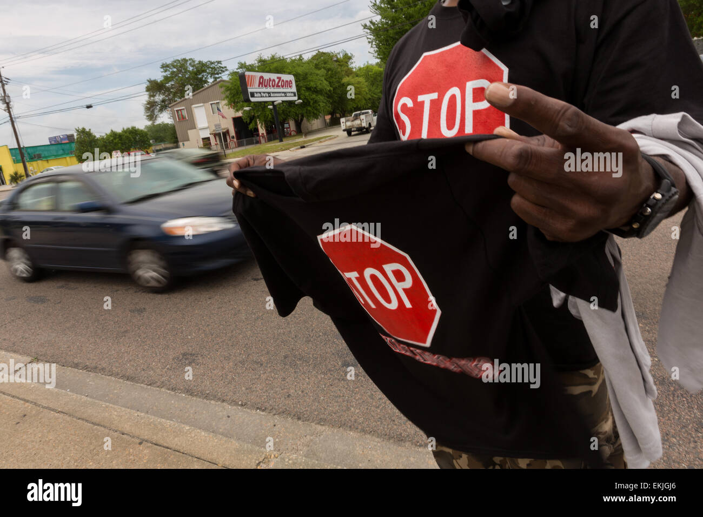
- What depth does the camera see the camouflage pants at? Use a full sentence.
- From the lens, the camouflage pants is about 40.1 inches away.
